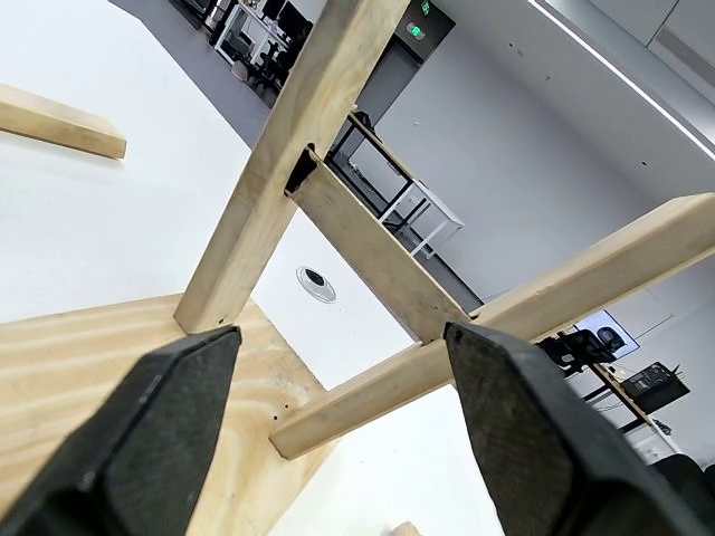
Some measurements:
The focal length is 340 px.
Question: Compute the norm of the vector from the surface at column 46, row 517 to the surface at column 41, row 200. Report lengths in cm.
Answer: About 24 centimeters

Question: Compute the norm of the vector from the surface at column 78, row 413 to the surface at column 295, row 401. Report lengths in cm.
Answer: About 10 centimeters

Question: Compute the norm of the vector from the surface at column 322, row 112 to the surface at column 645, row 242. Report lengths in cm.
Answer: About 13 centimeters

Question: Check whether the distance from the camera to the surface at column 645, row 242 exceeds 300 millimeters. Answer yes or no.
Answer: No

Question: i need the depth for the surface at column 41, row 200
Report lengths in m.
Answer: About 0.21 meters

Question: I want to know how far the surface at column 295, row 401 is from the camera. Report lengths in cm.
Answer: About 21 centimeters

